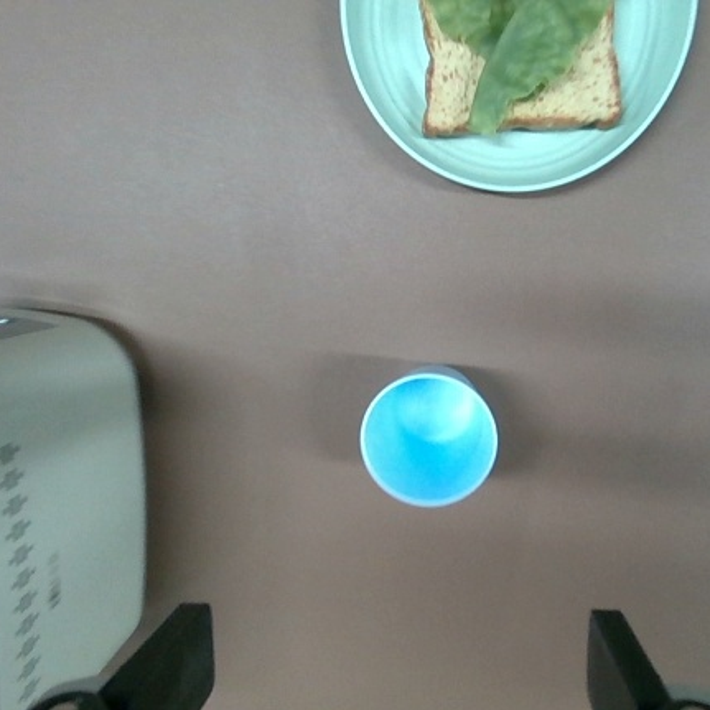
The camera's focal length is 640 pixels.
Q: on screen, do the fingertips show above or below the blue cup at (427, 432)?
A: below
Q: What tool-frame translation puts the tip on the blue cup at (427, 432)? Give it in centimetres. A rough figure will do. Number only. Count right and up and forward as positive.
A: [+0, +2, +28]
